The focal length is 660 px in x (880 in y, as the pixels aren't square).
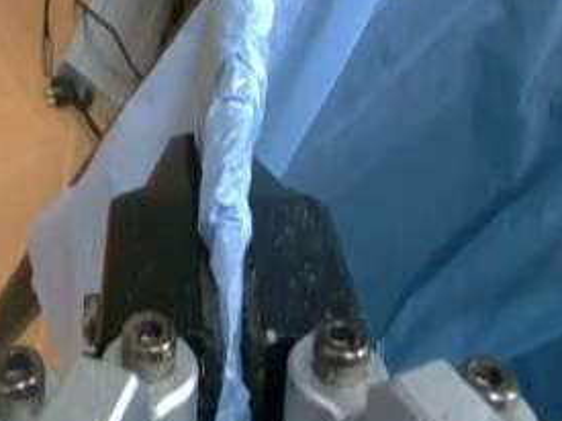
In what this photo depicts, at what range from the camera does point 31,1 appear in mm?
1052

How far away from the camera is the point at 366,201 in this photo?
0.23 metres

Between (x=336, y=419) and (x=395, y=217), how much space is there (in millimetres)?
153

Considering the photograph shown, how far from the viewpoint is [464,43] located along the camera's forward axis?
19.8cm

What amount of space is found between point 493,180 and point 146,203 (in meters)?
0.15

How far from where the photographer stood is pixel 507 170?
223 mm

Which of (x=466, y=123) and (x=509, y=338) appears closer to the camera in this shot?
(x=466, y=123)

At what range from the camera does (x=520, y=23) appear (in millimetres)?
194

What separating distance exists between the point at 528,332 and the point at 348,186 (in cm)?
7.6

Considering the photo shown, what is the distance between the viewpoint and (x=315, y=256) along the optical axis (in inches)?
3.95

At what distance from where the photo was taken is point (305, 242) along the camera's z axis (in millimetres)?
103

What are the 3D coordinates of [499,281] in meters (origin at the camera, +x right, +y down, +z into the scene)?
(0.072, 0.017, 0.242)

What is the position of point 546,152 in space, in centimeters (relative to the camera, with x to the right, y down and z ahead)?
(7.9, -1.4, 21.8)

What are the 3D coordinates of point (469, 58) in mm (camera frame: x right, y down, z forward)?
(52, -33, 200)

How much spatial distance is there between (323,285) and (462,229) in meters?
0.15

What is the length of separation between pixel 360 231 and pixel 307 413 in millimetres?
152

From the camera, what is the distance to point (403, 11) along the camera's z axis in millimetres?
185

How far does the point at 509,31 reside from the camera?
19.6 centimetres
